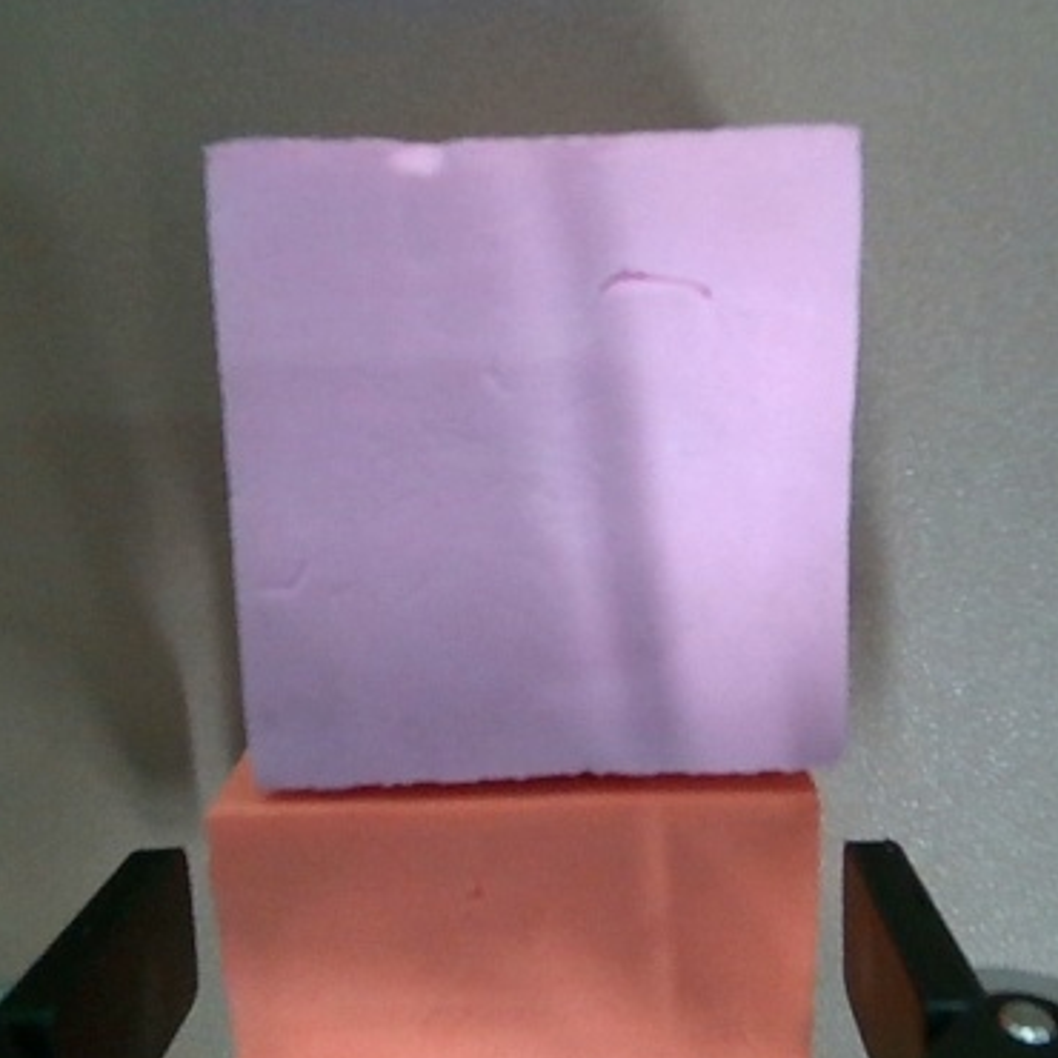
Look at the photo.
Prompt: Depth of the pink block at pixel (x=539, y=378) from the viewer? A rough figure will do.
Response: 10cm.

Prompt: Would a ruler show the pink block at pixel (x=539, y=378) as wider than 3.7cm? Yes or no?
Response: Yes.

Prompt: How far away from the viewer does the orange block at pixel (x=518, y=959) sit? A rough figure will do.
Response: 11cm.

